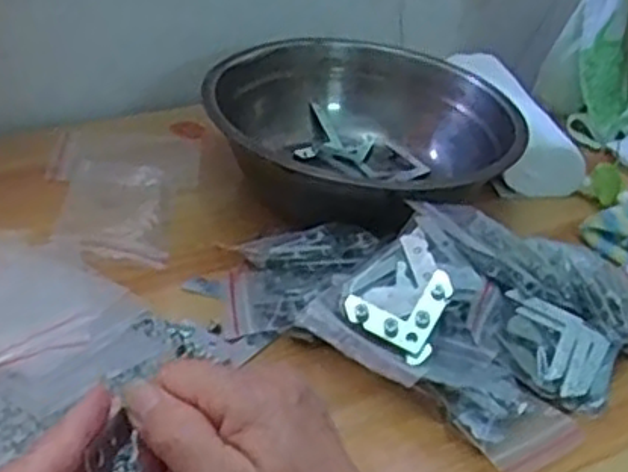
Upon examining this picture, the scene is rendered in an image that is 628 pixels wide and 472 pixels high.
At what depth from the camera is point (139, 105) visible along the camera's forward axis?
2.223 feet

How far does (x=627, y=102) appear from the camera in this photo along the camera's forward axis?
71.0cm

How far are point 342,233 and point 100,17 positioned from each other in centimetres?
26.4

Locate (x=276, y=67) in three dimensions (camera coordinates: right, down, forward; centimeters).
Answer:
(-2.8, -12.5, 63.6)

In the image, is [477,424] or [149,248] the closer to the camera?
[477,424]

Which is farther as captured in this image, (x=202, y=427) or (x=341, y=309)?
(x=341, y=309)

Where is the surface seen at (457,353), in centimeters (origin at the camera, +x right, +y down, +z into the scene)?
(7.4, 6.0, 43.8)

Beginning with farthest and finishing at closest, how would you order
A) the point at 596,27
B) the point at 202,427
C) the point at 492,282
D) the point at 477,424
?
the point at 596,27 > the point at 492,282 > the point at 477,424 > the point at 202,427

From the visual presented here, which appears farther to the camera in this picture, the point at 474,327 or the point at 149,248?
the point at 149,248

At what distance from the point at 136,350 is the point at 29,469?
0.18m

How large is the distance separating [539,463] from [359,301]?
0.388 ft

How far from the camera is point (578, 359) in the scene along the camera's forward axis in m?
0.45

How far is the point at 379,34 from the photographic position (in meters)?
0.76

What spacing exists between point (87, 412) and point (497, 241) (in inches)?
10.73

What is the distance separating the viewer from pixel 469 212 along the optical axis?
0.48 meters

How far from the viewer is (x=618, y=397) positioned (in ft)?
1.48

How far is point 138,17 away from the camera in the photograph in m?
0.65

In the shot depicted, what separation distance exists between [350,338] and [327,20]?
0.38m

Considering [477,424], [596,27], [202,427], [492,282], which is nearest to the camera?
[202,427]

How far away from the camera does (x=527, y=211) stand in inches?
24.69

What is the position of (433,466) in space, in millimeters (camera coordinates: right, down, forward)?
(59, 113, 420)

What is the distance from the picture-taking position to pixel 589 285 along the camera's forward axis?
0.48m

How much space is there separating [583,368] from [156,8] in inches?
16.25
